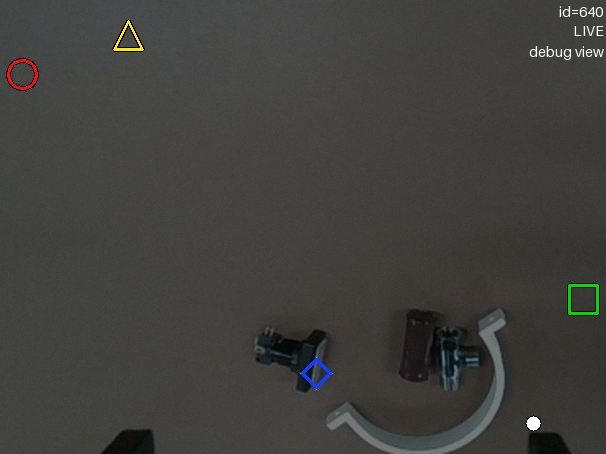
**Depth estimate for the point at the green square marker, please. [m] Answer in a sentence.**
The camera's distance to the point at the green square marker comes out to 0.556m.

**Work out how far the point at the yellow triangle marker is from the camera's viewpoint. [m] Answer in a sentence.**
The point at the yellow triangle marker has a depth from the camera of 0.566m.

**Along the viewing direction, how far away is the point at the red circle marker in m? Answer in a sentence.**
The point at the red circle marker has a depth from the camera of 0.590m.

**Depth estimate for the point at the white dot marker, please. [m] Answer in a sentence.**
From the look of it, the point at the white dot marker is 0.594m from the camera.

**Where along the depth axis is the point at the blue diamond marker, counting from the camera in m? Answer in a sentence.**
The point at the blue diamond marker is at a depth of 0.597m.

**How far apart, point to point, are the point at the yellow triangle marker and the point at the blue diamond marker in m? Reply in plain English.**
Straight-line distance, the point at the yellow triangle marker to the point at the blue diamond marker: 0.344m.

